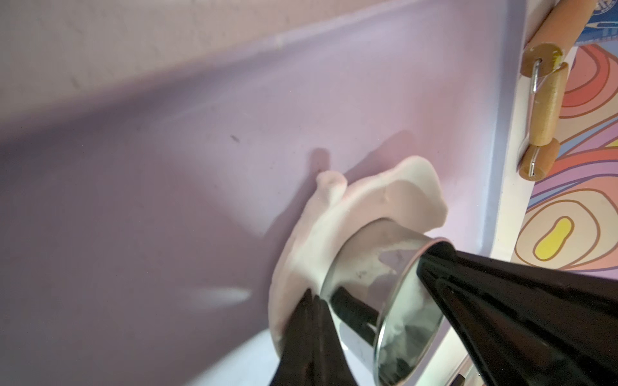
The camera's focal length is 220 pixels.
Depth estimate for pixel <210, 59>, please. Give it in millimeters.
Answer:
57 mm.
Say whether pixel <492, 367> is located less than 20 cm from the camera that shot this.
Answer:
Yes.
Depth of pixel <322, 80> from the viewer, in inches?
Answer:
3.0 in.
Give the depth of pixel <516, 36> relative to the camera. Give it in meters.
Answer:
0.173 m.
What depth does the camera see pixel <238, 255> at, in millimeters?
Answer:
78 mm.
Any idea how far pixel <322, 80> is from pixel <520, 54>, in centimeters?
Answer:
21.8 cm.
